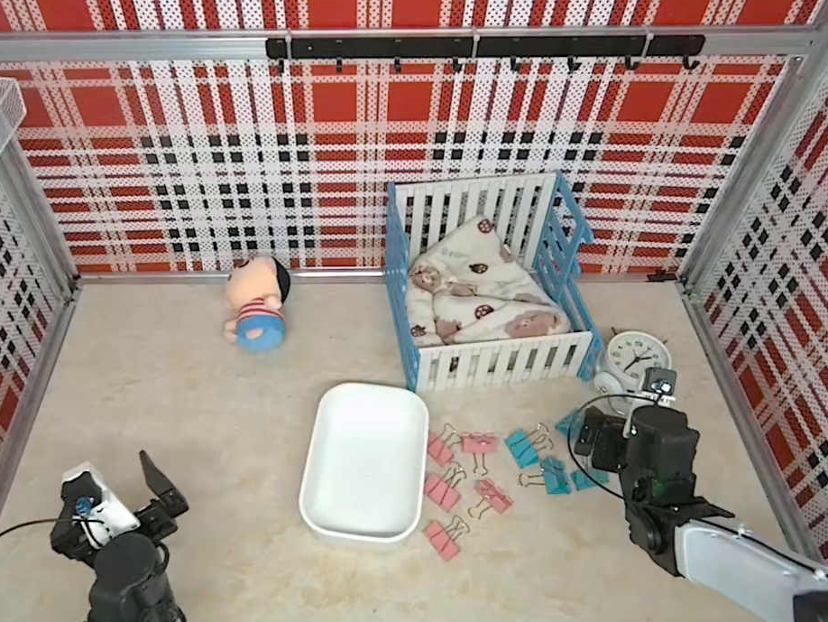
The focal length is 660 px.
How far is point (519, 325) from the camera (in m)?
1.042
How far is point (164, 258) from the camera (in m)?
1.272
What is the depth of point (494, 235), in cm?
116.4
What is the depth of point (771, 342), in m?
1.051
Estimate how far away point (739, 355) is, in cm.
114.6
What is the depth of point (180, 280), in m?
1.300
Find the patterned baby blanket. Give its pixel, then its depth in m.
(467, 288), 1.192 m
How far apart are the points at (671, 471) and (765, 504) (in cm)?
38.9
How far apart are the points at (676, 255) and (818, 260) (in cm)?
30.6
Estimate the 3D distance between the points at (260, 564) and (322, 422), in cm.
21.3
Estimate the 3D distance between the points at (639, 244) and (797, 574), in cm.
82.8
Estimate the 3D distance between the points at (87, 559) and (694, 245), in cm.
112.9
